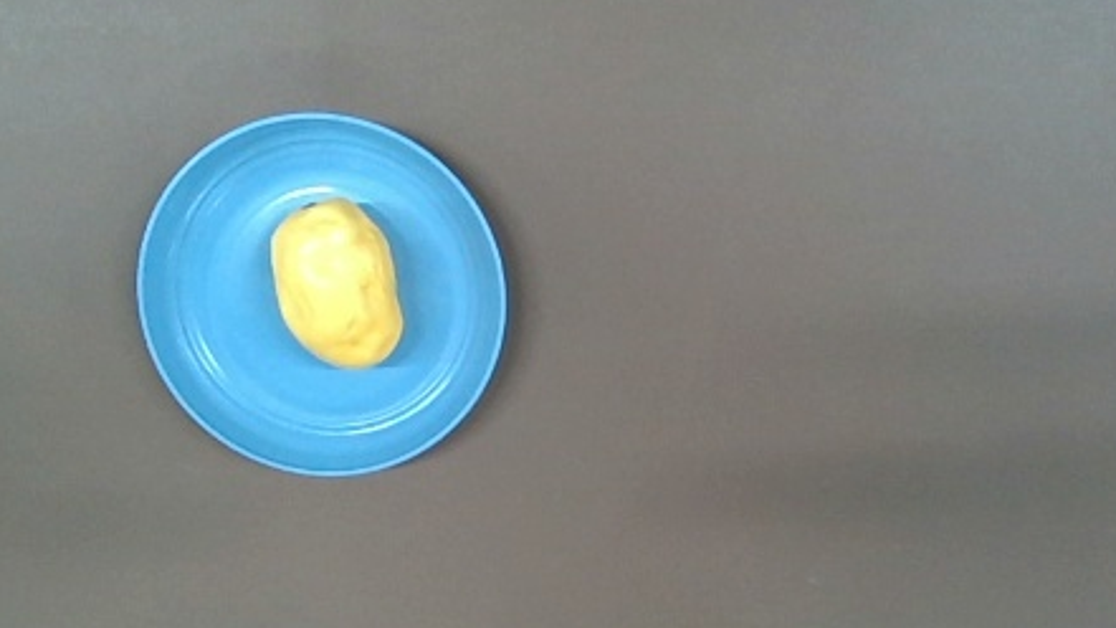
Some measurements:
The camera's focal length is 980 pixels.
Question: If the goal is to get the yellow potato at [330, 249] farther from the photo's vertical midline, should I tap its left or right side?
[a] right
[b] left
Answer: [a] right

Question: Suppose the blue plate at [297, 414] and the yellow potato at [330, 249] traded containers that were each made to measure. Which would end up with spare room, the blue plate at [297, 414] or the yellow potato at [330, 249]?
[a] the blue plate
[b] the yellow potato
Answer: [b] the yellow potato

Question: If you stood in front of the camera, facing it, which way, left or right, would you turn your head to look straight at the yellow potato at [330, 249]?
[a] left
[b] right
Answer: [b] right

Question: Comparing the blue plate at [297, 414] with the yellow potato at [330, 249], is it an error to call the blue plate at [297, 414] the smaller one?
[a] yes
[b] no
Answer: [a] yes

